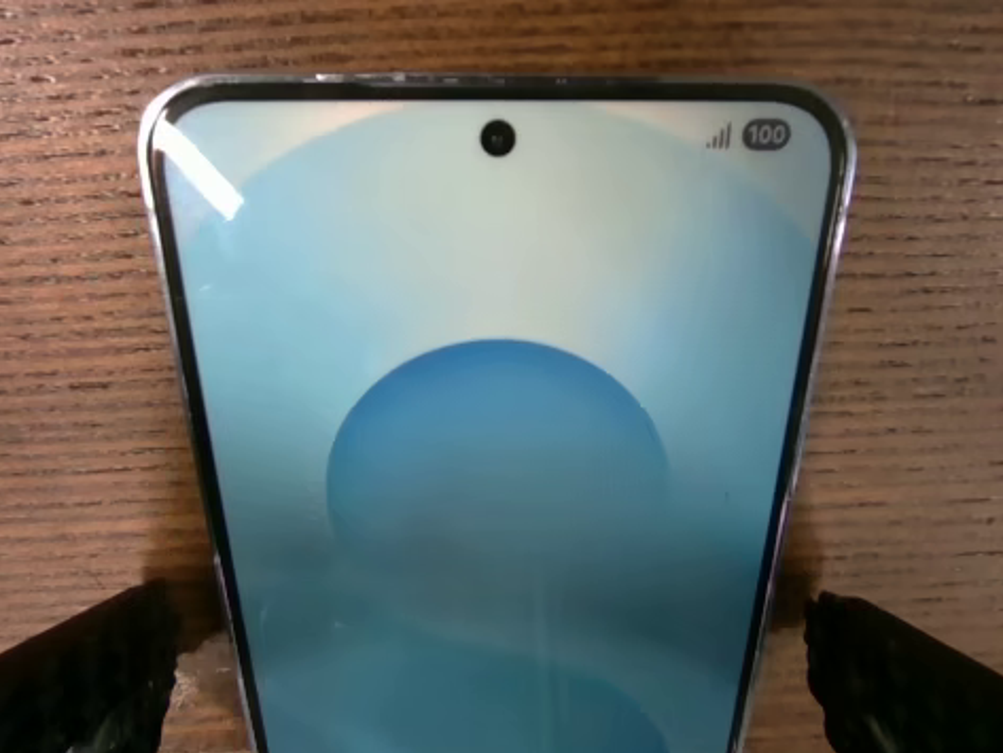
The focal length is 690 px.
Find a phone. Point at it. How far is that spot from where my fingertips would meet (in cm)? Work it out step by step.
Where the fingertips would meet: at (498, 627), depth ≈ 9.5 cm
Phone: at (497, 266), depth ≈ 7.6 cm
Forward = object depth - fingertip depth = 7.6 - 9.5 = -1.9 cm
Right of the fingertips ≈ 0.0 cm
Down from the fingertips ≈ -4.7 cm
Straight-line distance = √(forward² + right² + down²) = √((-1.9)² + 0.0² + (-4.7)²) = 5.1 cm
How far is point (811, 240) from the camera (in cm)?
7.7
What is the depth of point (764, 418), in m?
0.084
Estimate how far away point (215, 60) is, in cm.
7.5
